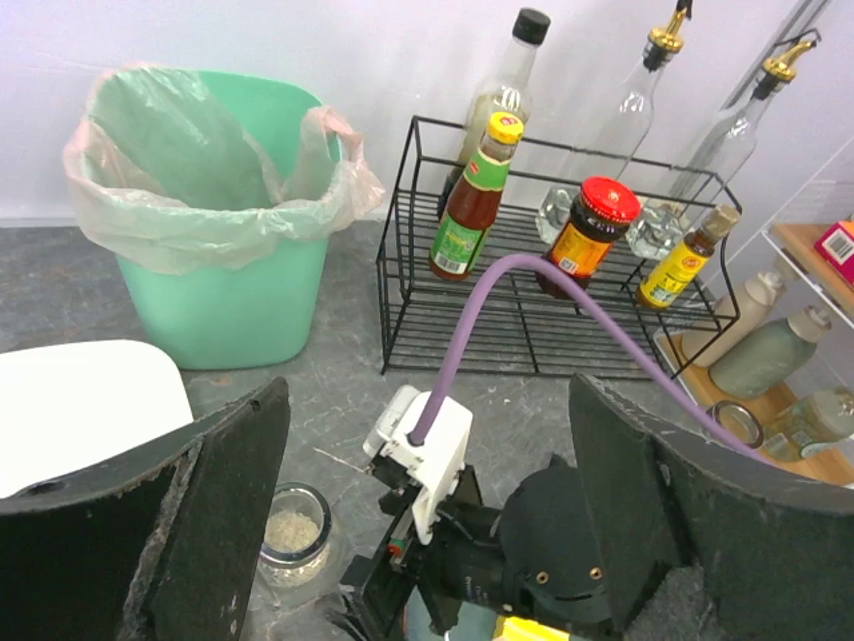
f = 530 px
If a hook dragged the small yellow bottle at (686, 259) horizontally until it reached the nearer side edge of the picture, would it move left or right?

right

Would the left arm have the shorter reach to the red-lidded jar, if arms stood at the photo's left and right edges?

no

